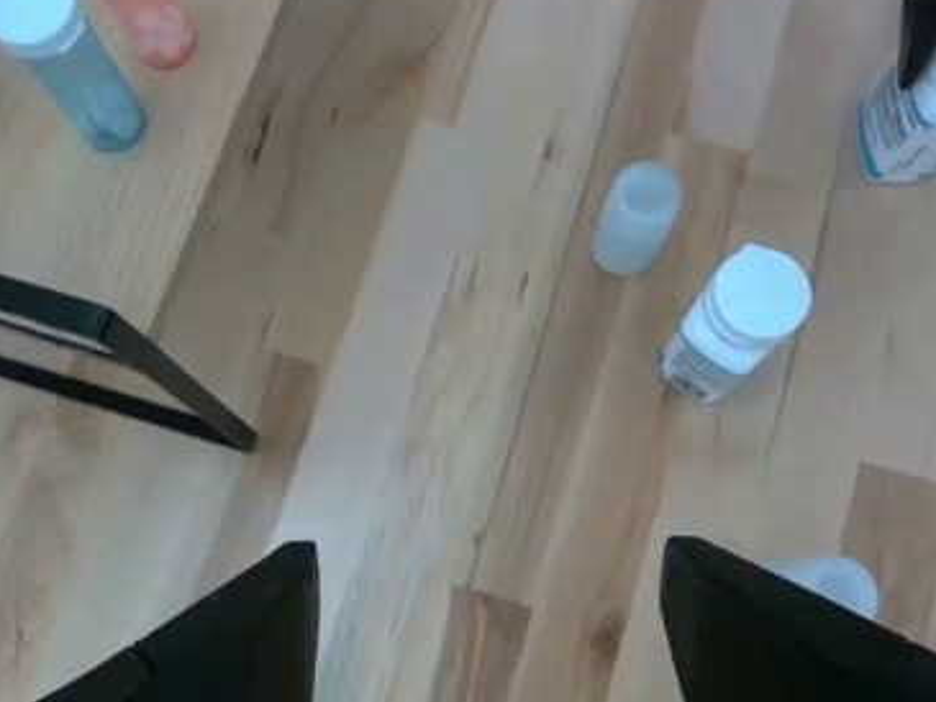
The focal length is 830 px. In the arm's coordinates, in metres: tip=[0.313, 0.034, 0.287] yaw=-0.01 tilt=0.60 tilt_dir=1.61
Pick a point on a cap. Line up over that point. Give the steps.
Cap: at (32, 3)
Spot straight below the gripper: (460, 631)
Offset right in the picture ≈ -0.123 m
Offset up in the picture ≈ 0.172 m
Picture right, in the arm's axes = (cos(yaw), sin(yaw)) = (cos(-0.01), sin(-0.01)) = (1.000, -0.010)
Picture up, in the arm's axes = (-sin(yaw), cos(yaw)) = (0.010, 1.000)
Move = offset right * picture right + offset up * picture up = -0.123 * (1.000, -0.010) + 0.172 * (0.010, 1.000) = (-0.121, 0.173) m
Target = tip + move = (0.313, 0.034) + (-0.121, 0.173) = (0.192, 0.207) m
Length of the move = sqrt((-0.121)^2 + 0.173^2) = 0.211 m
Lined up to begin with (within 0.02 m)? 0.211 >= 0.02, so no
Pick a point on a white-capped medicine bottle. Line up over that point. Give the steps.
White-capped medicine bottle: at (750, 311)
Spot straight below the gripper: (460, 631)
Offset right in the picture ≈ 0.119 m
Offset up in the picture ≈ 0.123 m
Picture right, in the arm's axes = (cos(yaw), sin(yaw)) = (cos(-0.01), sin(-0.01)) = (1.000, -0.010)
Picture up, in the arm's axes = (-sin(yaw), cos(yaw)) = (0.010, 1.000)
Move = offset right * picture right + offset up * picture up = 0.119 * (1.000, -0.010) + 0.123 * (0.010, 1.000) = (0.120, 0.122) m
Target = tip + move = (0.313, 0.034) + (0.120, 0.122) = (0.433, 0.156) m
Length of the move = sqrt(0.120^2 + 0.122^2) = 0.171 m
Lined up to begin with (within 0.02 m)? 0.171 >= 0.02, so no
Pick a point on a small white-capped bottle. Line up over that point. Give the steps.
Small white-capped bottle: at (921, 126)
Spot straight below the gripper: (460, 631)
Offset right in the picture ≈ 0.219 m
Offset up in the picture ≈ 0.225 m
Picture right, in the arm's axes = (cos(yaw), sin(yaw)) = (cos(-0.01), sin(-0.01)) = (1.000, -0.010)
Picture up, in the arm's axes = (-sin(yaw), cos(yaw)) = (0.010, 1.000)
Move = offset right * picture right + offset up * picture up = 0.219 * (1.000, -0.010) + 0.225 * (0.010, 1.000) = (0.221, 0.223) m
Target = tip + move = (0.313, 0.034) + (0.221, 0.223) = (0.534, 0.257) m
Length of the move = sqrt(0.221^2 + 0.223^2) = 0.314 m
Lined up to begin with (within 0.02 m)? 0.314 >= 0.02, so no
